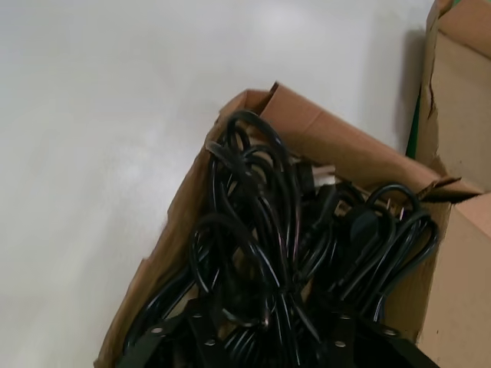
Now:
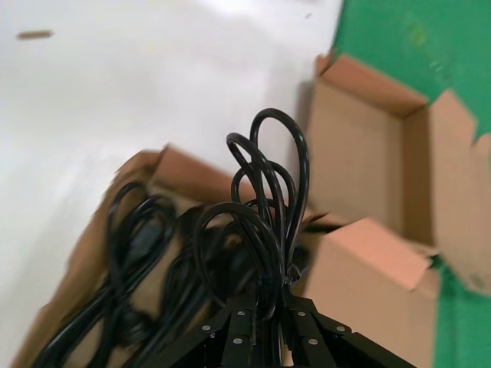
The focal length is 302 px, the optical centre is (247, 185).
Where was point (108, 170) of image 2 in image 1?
[200, 117]
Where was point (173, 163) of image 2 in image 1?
[283, 104]
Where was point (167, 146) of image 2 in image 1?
[276, 84]
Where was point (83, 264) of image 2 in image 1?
[182, 217]
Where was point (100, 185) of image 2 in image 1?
[192, 134]
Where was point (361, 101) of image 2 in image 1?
[480, 54]
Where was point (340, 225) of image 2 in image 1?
[475, 194]
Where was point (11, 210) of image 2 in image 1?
[101, 155]
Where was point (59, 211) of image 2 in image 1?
[150, 160]
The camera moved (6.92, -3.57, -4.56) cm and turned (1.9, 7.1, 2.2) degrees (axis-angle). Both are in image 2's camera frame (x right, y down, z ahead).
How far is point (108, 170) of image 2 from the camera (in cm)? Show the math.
Match in image 1: (200, 117)
Lens distortion: small
With the camera's turn undone = (200, 117) rotated by (-1.9, -7.1, -2.2) degrees = (159, 128)
Disparity in x = 159 − 108 = 51 px
Pixels from centre = 159 − 247 = -88 px
Depth = (focal length × move right − pixels from centre × move ahead) / disparity = (302 × 6.92 − (-88) × (-4.56)) / 51 = (2089.84 − 401.28) / 51 = 1688.56 / 51 = 33.1 cm
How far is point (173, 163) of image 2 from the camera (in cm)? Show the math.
Match in image 1: (283, 104)
Lens distortion: small
With the camera's turn undone = (283, 104) rotated by (-1.9, -7.1, -2.2) degrees = (242, 115)
Disparity in x = 242 − 173 = 69 px
Pixels from centre = 242 − 247 = -5 px
Depth = (focal length × move right − pixels from centre × move ahead) / disparity = (302 × 6.92 − (-5) × (-4.56)) / 69 = (2089.84 − 22.8) / 69 = 2067.04 / 69 = 30.0 cm
